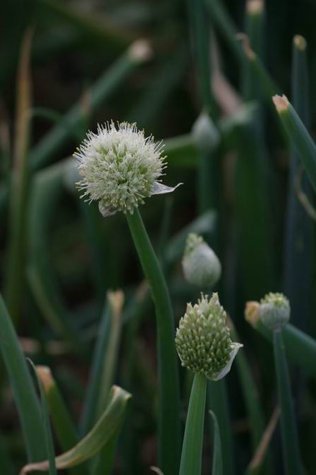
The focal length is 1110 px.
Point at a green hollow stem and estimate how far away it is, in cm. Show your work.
Position in the image: (294, 207)
Edges: (298, 36), (298, 326)
Size in pixels = 326 - 36 = 290 px
Physical size ≈ 19.6 cm
Distance from the camera = focal length * physical size / size in pixels = 1110 * 19.6 / 290 = 75.0 cm
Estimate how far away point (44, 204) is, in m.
0.965
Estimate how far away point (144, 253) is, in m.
0.533
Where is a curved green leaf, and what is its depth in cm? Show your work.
Position in the image: (92, 435)
Edges: (20, 473), (129, 397)
Size in pixels = sqrt((129 - 20)^2 + (473 - 397)^2) = 133 px
Physical size ≈ 6.9 cm
Distance from the camera = focal length * physical size / size in pixels = 1110 * 6.9 / 133 = 57.6 cm
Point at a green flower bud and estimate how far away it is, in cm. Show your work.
Position in the image: (206, 339)
Edges: (201, 294), (211, 379)
Size in pixels = sqrt((211 - 201)^2 + (379 - 294)^2) = 86 px
Physical size ≈ 3.8 cm
Distance from the camera = focal length * physical size / size in pixels = 1110 * 3.8 / 86 = 49.0 cm
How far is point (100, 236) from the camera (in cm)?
90.0
